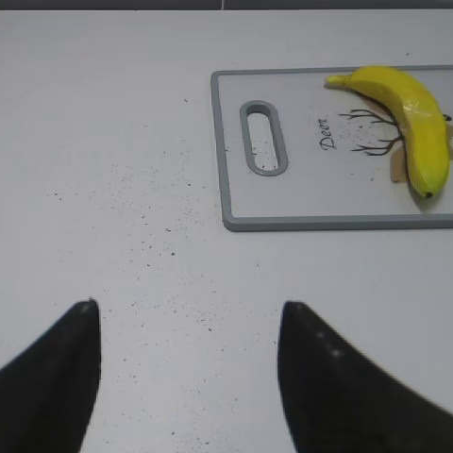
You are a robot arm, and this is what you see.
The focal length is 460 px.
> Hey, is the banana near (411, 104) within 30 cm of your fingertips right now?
no
